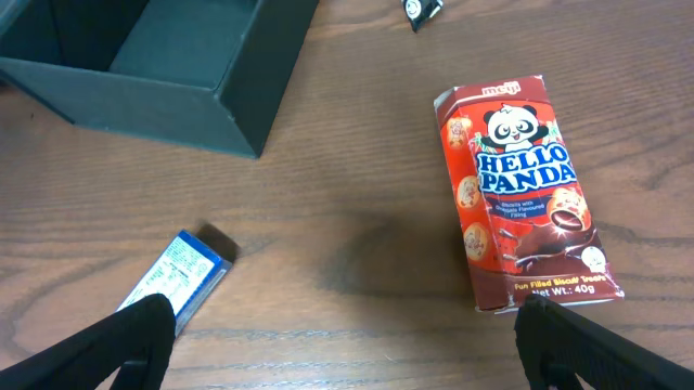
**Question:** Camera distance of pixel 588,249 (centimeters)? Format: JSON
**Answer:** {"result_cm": 18.3}

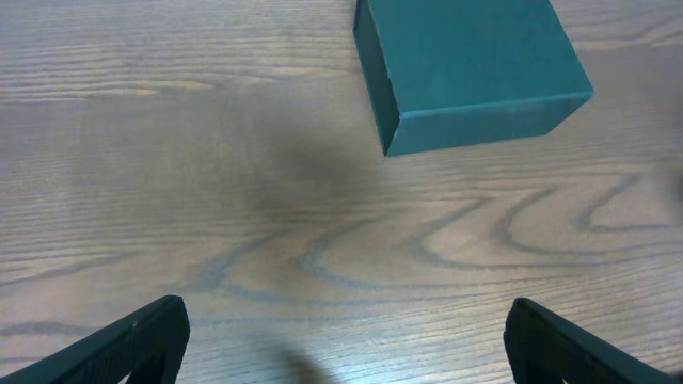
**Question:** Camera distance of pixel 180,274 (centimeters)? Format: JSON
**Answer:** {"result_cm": 32.5}

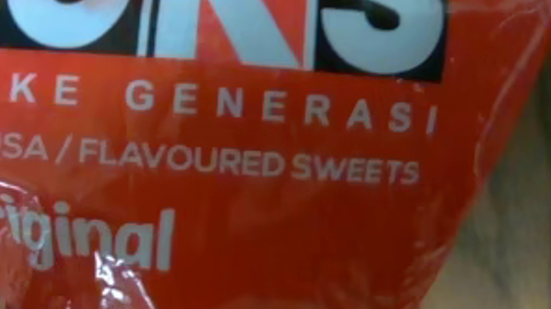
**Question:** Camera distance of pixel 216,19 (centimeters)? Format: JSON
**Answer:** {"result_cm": 7.2}

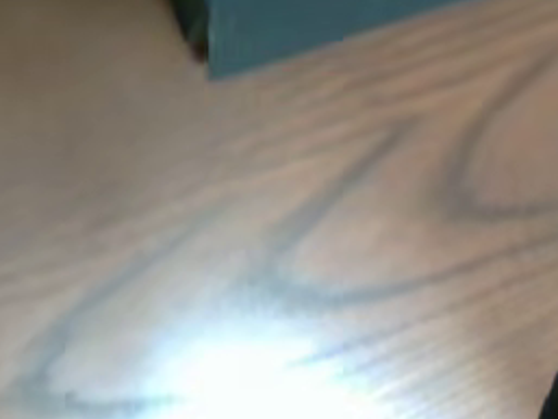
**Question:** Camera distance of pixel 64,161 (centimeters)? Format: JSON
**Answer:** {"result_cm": 29.9}

